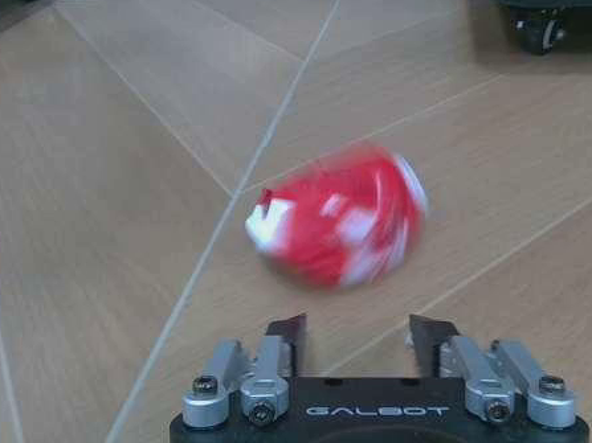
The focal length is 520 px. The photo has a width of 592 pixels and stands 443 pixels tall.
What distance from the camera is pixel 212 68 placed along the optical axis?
19.16 inches

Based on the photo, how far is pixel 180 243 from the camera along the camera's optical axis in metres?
0.301

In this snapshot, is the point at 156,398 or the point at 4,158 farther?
the point at 4,158

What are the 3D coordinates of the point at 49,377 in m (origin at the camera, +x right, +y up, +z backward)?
(-0.110, -0.070, -0.241)

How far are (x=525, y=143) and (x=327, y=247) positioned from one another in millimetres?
175

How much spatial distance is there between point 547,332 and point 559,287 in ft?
0.096

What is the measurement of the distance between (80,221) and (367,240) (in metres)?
0.186

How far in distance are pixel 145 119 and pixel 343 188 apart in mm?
231

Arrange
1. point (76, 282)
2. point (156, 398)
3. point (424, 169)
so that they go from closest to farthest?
point (156, 398) → point (76, 282) → point (424, 169)

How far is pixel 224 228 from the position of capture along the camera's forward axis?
0.307 m

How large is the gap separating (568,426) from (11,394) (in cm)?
22.5

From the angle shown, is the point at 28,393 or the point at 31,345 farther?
the point at 31,345

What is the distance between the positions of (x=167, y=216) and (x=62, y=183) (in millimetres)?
94

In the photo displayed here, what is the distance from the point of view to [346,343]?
0.233 metres

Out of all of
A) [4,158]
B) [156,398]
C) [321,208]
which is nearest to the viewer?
[156,398]

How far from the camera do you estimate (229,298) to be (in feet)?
0.867

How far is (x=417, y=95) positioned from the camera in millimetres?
399

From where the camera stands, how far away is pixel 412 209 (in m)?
0.259

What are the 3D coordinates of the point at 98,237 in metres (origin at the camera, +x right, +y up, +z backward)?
(-0.115, -0.009, -0.315)

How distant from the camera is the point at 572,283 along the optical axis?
241 mm

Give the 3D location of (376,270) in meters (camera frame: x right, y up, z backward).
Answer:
(0.040, -0.024, -0.255)

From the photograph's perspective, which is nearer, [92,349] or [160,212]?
[92,349]

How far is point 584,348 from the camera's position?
213mm
